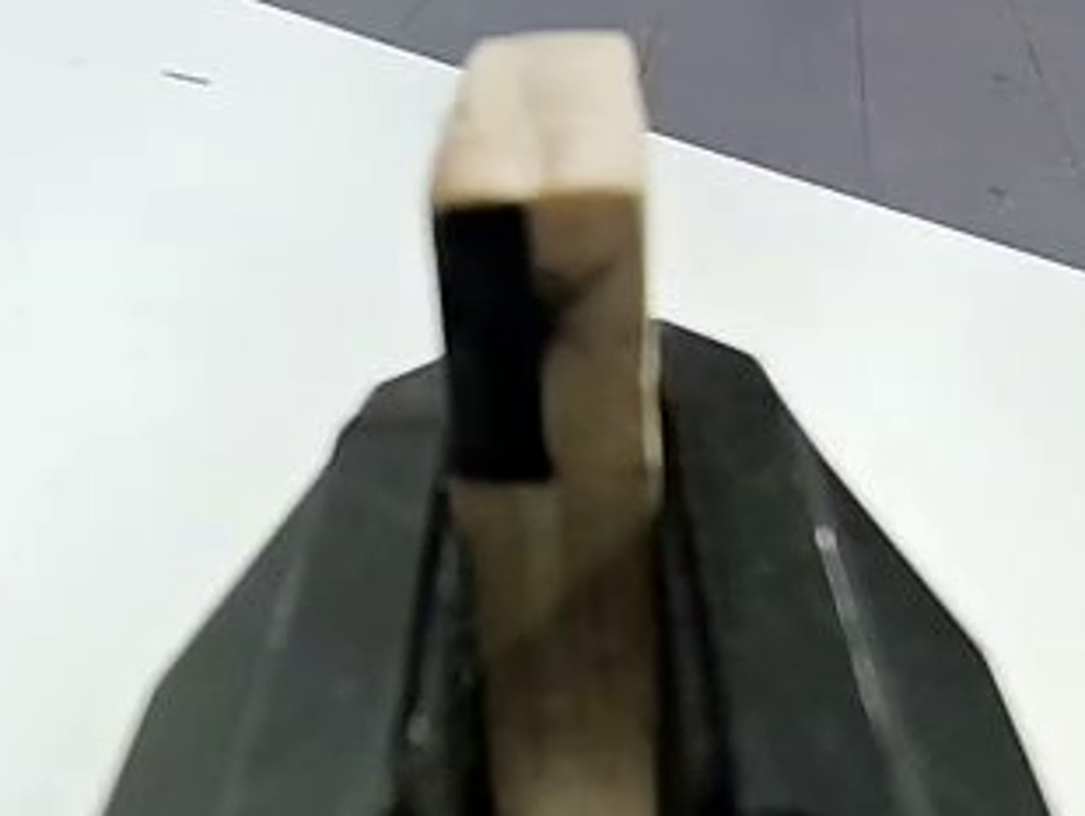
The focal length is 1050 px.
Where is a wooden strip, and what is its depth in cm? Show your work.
Location: (561, 436)
Edge pixels: (474, 578), (653, 569)
Size in the image = √((653 - 474)² + (578 - 569)²) = 179 px
Actual size ≈ 1.1 cm
Distance = focal length × actual size / size in the image = 1050 × 1.1 / 179 = 6.5 cm
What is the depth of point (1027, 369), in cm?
41.1
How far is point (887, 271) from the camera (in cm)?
44.3
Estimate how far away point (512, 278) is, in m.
0.061
